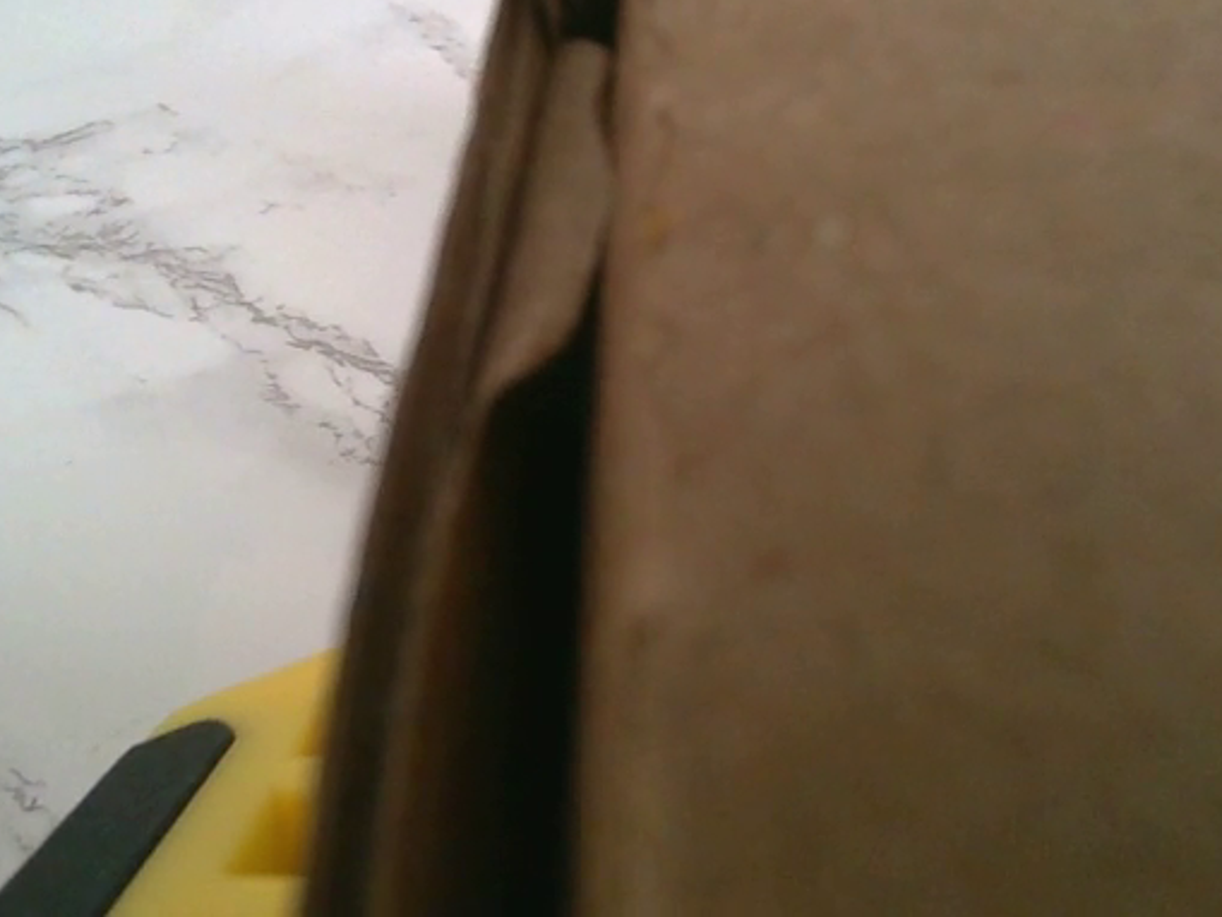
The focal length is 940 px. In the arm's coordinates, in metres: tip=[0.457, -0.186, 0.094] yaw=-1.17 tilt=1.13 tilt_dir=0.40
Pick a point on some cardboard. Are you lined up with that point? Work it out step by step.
Cardboard: at (990, 154)
Where the gripper would land, going straight down: (582, 779)
Gap right in the image ≈ 0.024 m
Gap up in the image ≈ 0.010 m
Image right, in the arm's axes = (cos(yaw), sin(yaw)) = (cos(-1.17), sin(-1.17)) = (0.390, -0.921)
Image up, in the arm's axes = (-sin(yaw), cos(yaw)) = (0.921, 0.390)
Move = gap right × image right + gap up × image up = 0.024 × (0.390, -0.921) + 0.010 × (0.921, 0.390) = (0.019, -0.018) m
New position = tip + move = (0.457, -0.186) + (0.019, -0.018) = (0.476, -0.204) m
Distance to move = √(0.019² + (-0.018)²) = 0.026 m
Lined up (within 0.02 m)? 0.026 ≥ 0.02, so no
